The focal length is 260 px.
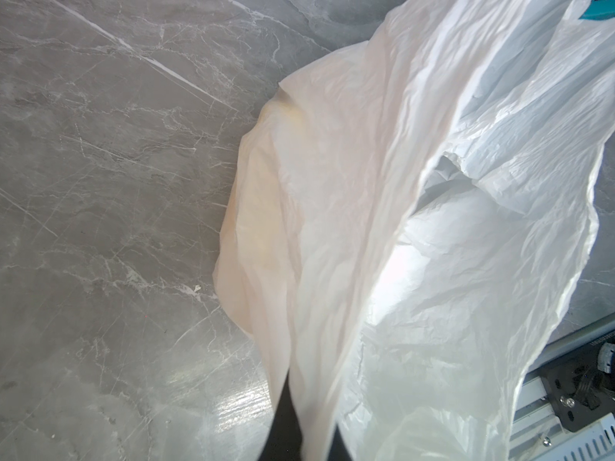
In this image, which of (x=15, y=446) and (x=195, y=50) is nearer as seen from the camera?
(x=15, y=446)

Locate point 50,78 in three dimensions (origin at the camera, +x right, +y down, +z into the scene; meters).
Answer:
(-0.300, -0.167, 0.296)

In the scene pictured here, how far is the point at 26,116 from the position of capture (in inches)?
11.27

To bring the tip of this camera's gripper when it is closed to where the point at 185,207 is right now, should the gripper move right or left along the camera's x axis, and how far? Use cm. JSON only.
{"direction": "left", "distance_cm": 13.9}

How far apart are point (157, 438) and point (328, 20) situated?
1.673 feet

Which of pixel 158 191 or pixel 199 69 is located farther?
pixel 199 69

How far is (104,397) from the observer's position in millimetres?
258

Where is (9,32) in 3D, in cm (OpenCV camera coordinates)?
(-35.2, -22.0, 29.8)

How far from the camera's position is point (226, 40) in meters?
0.333

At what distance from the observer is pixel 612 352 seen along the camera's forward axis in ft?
1.048

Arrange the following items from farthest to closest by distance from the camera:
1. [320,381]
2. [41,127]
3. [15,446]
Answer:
[41,127]
[15,446]
[320,381]

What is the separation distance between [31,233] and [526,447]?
0.593 meters

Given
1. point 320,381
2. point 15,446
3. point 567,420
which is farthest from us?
point 567,420

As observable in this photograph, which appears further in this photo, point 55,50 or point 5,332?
point 55,50

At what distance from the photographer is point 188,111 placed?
1.022 feet

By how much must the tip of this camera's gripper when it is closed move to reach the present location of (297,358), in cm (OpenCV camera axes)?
(-0.3, -0.8, -0.6)

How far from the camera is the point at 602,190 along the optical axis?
1.223ft

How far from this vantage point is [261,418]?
0.896 ft

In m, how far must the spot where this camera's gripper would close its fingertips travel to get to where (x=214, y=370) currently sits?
0.221

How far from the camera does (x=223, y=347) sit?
0.278 meters

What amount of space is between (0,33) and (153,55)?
171 millimetres

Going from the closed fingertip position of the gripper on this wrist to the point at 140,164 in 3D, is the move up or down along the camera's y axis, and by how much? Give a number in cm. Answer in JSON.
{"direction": "up", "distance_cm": 12.1}

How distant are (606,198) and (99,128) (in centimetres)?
67.6

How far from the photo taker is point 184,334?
0.903 ft

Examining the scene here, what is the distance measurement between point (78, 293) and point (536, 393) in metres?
0.533

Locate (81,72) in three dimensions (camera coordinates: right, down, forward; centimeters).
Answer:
(-26.8, -17.7, 30.2)

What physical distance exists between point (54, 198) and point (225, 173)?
0.597ft
